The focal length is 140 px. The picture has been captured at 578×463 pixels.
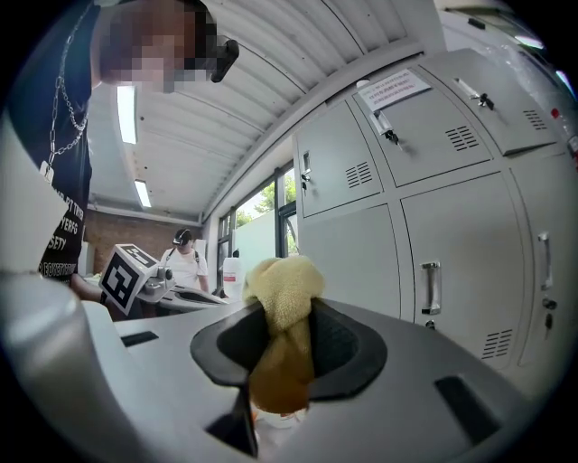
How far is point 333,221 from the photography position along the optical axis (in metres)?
0.378

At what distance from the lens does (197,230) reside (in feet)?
13.474

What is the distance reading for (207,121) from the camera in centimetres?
130.3

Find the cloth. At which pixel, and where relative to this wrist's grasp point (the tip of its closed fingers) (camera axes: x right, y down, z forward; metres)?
[284, 304], offset (0.003, -0.004, -0.023)

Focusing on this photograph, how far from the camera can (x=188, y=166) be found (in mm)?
2009

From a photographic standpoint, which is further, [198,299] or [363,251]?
[363,251]

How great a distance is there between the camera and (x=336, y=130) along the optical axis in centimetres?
40.9

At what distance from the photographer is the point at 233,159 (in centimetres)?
206.4

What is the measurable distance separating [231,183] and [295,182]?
224.7 centimetres

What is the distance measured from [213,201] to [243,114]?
2.390 meters

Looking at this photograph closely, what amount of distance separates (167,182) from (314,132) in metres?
3.315

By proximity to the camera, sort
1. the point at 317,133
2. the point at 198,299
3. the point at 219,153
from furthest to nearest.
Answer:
the point at 219,153 → the point at 317,133 → the point at 198,299

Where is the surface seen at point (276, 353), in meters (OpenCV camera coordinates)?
(-0.010, 0.091, 0.081)

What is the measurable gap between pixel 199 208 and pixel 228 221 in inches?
52.10

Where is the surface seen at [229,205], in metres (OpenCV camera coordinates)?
(-1.432, -0.580, 3.068)

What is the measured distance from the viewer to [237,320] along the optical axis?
0.063 meters

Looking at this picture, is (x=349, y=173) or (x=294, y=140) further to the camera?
(x=294, y=140)

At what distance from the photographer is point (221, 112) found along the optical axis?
1233 mm
